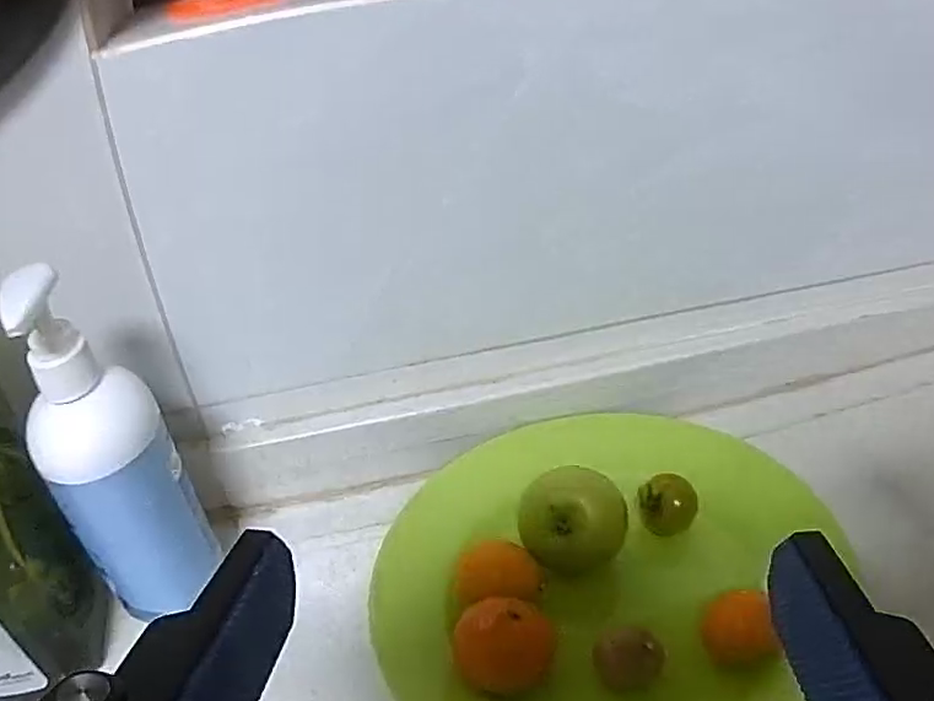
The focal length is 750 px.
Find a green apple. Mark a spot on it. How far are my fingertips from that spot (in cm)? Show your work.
Where the fingertips would meet: at (529, 539), depth ~ 13.1 cm
Green apple: at (572, 517), depth ~ 32.2 cm
Forward = object depth - fingertip depth = 32.2 - 13.1 = 19.1 cm
Right of the fingertips ~ 1.8 cm
Down from the fingertips ~ 4.1 cm
Straight-line distance = sqrt(forward**2 + right**2 + down**2) = sqrt(19.1**2 + 1.8**2 + 4.1**2) = 19.6 cm
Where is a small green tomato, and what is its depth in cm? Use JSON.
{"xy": [667, 501], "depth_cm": 34.8}
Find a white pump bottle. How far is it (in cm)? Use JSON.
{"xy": [112, 468], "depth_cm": 25.6}
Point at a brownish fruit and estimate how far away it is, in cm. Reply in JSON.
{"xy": [630, 658], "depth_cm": 28.1}
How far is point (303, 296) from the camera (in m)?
0.345
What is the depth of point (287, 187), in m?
0.313
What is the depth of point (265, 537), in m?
0.108
